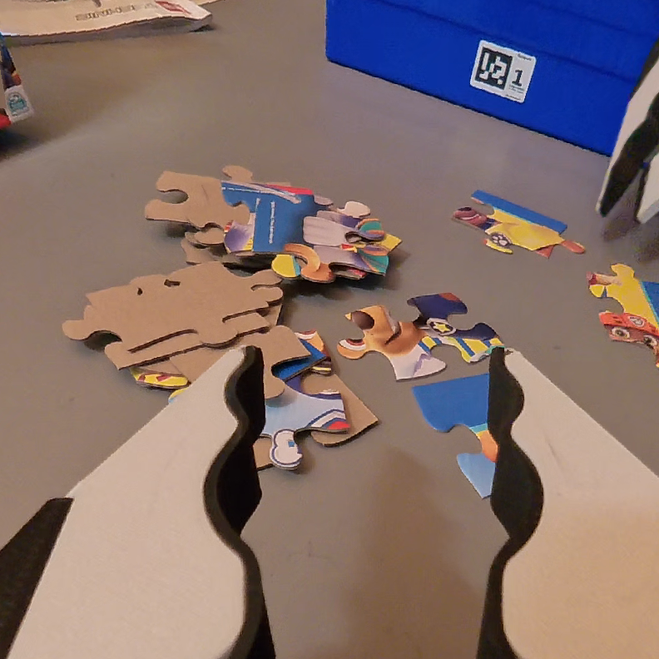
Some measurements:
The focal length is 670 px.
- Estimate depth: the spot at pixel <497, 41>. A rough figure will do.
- 474 mm
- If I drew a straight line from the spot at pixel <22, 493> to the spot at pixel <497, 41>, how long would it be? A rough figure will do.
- 414 mm
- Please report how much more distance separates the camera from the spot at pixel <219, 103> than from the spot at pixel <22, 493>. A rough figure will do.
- 244 mm
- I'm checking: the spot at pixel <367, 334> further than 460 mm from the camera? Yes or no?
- no
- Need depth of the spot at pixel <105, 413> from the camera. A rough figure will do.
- 237 mm
